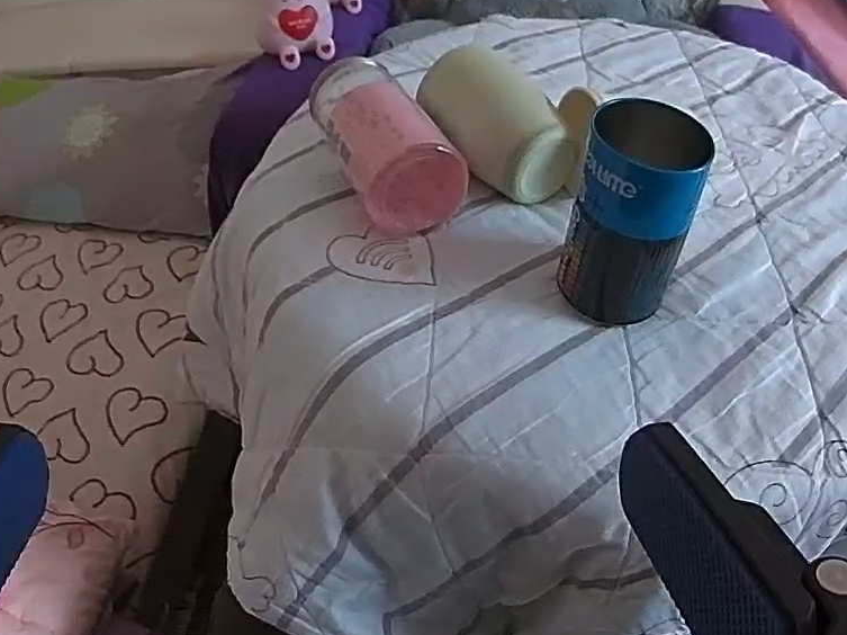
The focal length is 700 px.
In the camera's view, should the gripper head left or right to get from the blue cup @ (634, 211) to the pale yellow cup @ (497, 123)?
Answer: left
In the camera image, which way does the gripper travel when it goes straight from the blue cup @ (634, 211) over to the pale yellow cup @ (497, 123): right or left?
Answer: left
